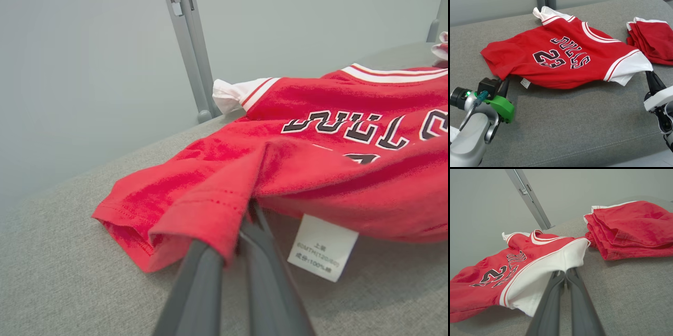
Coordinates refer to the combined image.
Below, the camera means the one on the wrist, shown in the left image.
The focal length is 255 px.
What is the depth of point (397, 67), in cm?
38.8
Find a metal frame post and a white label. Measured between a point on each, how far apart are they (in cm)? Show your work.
Metal frame post: pixel (191, 55), depth ≈ 58.6 cm
White label: pixel (322, 247), depth ≈ 12.4 cm
Difference in the image plane ≈ 33.5 cm
Depth difference = 58.6 - 12.4 = 46.2 cm
Straight-line distance = √(difference in the image plane² + depth difference²) = √(33.5² + 46.2²) = 57.1 cm
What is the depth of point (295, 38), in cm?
68.7
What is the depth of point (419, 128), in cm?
21.8
